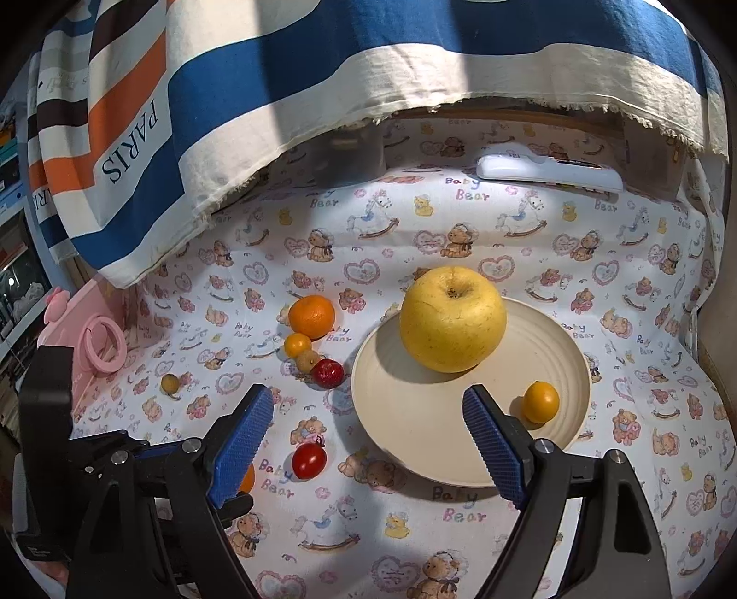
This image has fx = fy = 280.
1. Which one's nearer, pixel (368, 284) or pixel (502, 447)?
Pixel (502, 447)
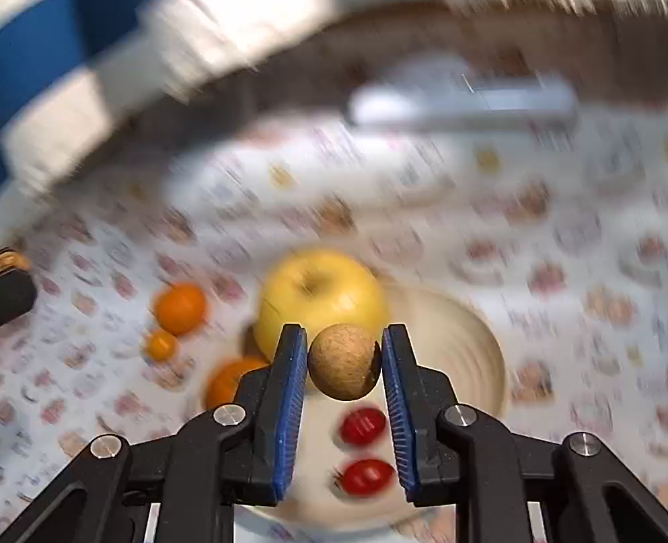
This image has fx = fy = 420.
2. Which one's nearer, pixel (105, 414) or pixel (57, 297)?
Pixel (105, 414)
